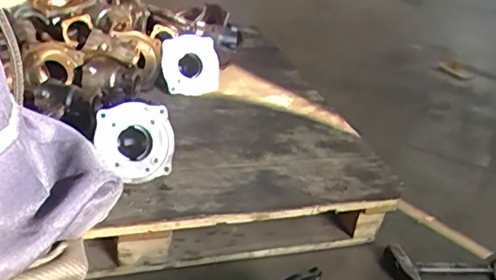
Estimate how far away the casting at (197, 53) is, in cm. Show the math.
Endpoints: (190, 33), (190, 96)
Real size ≈ 17.7 cm
Apparent size = 96 - 33 = 63 px
Focal length ≈ 520 px
Distance from the camera = focal length · real size / apparent size = 520 · 17.7 / 63 = 146.1 cm
